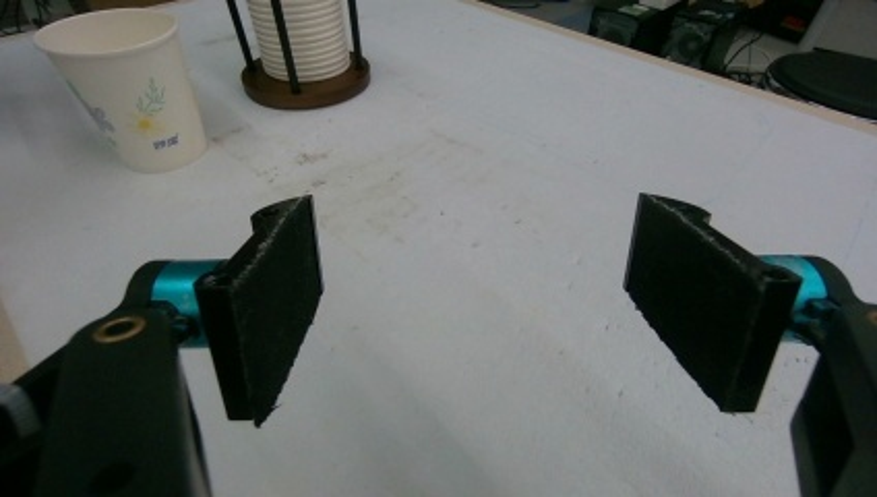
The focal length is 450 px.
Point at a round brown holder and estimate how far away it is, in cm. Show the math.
Position in the image: (269, 90)
Edges: (245, 87), (369, 79)
Size in pixels = sqrt((369 - 245)^2 + (87 - 79)^2) = 124 px
Actual size ≈ 9.8 cm
Distance from the camera = focal length * actual size / size in pixels = 450 * 9.8 / 124 = 35.6 cm
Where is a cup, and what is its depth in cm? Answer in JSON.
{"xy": [137, 121], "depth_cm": 26.5}
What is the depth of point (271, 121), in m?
0.340
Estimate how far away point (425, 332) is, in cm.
20.7
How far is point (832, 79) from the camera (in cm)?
91.4
